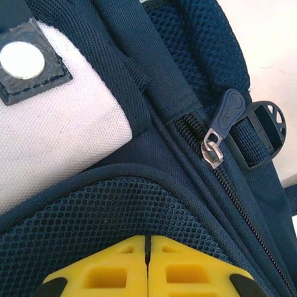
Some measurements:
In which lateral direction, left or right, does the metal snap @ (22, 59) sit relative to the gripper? left
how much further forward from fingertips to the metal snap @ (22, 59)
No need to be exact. 2 centimeters
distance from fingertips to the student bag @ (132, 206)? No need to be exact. 2 centimeters
